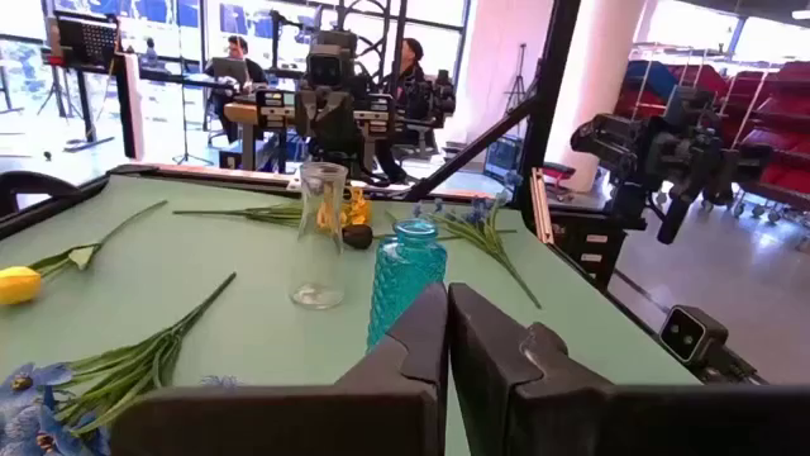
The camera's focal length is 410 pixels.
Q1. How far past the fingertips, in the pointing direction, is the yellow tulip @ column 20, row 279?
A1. Approximately 21.9 cm.

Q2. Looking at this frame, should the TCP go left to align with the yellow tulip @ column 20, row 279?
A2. Yes

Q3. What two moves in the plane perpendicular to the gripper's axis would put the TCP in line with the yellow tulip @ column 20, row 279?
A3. 34.8 cm to the left, then 10.3 cm down.

